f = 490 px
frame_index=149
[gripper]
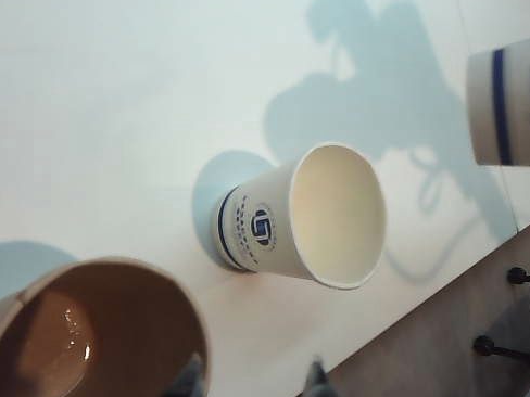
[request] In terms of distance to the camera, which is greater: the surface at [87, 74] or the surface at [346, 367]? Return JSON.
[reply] {"answer": "surface at [346, 367]"}
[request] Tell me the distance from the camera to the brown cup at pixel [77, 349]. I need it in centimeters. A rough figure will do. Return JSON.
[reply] {"answer_cm": 25}
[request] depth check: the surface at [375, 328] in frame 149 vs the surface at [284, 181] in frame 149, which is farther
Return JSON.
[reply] {"answer": "surface at [375, 328] in frame 149"}
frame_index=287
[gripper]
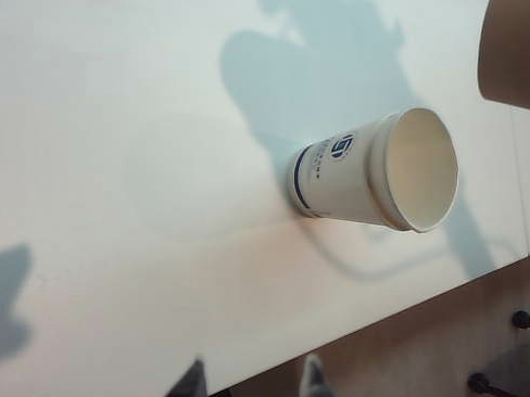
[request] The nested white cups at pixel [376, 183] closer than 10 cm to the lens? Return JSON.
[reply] {"answer": false}
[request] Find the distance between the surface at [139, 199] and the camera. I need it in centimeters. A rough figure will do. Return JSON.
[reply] {"answer_cm": 29}
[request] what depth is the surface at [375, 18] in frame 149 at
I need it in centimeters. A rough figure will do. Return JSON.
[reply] {"answer_cm": 42}
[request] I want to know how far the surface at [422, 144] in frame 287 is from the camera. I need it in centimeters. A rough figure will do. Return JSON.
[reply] {"answer_cm": 31}
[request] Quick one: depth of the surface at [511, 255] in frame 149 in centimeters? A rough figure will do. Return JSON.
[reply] {"answer_cm": 198}
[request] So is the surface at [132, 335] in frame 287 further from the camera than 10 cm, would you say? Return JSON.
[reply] {"answer": true}
